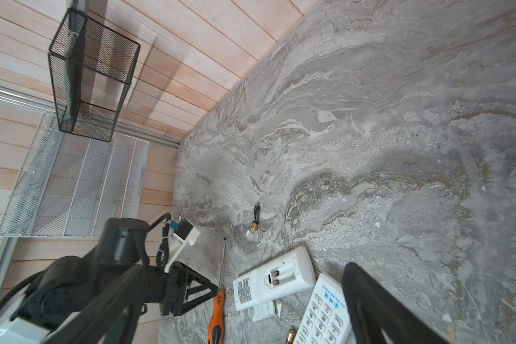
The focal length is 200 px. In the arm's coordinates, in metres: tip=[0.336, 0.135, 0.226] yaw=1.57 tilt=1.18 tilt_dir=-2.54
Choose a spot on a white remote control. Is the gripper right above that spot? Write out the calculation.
White remote control: at (325, 325)
Going straight down, the gripper lands at: (402, 261)
Offset right in the picture: about -0.088 m
Offset up in the picture: about -0.066 m
Picture right, in the arm's axes = (cos(yaw), sin(yaw)) = (cos(1.57), sin(1.57)) = (0.001, 1.000)
Picture up, in the arm's axes = (-sin(yaw), cos(yaw)) = (-1.000, 0.001)
Move = offset right * picture right + offset up * picture up = -0.088 * (0.001, 1.000) + (-0.066) * (-1.000, 0.001) = (0.066, -0.088) m
Goal = tip + move = (0.336, 0.135) + (0.066, -0.088) = (0.402, 0.047) m
Length of the move = sqrt(0.066^2 + (-0.088)^2) = 0.110 m
Lined up (within 0.02 m)? 0.110 >= 0.02, so no
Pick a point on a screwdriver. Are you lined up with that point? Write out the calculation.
Screwdriver: at (216, 322)
Going straight down, the gripper lands at: (402, 261)
Offset right in the picture: about -0.338 m
Offset up in the picture: about -0.111 m
Picture right, in the arm's axes = (cos(yaw), sin(yaw)) = (cos(1.57), sin(1.57)) = (0.001, 1.000)
Picture up, in the arm's axes = (-sin(yaw), cos(yaw)) = (-1.000, 0.001)
Move = offset right * picture right + offset up * picture up = -0.338 * (0.001, 1.000) + (-0.111) * (-1.000, 0.001) = (0.111, -0.338) m
Goal = tip + move = (0.336, 0.135) + (0.111, -0.338) = (0.447, -0.203) m
Length of the move = sqrt(0.111^2 + (-0.338)^2) = 0.356 m
Lined up (within 0.02 m)? 0.356 >= 0.02, so no
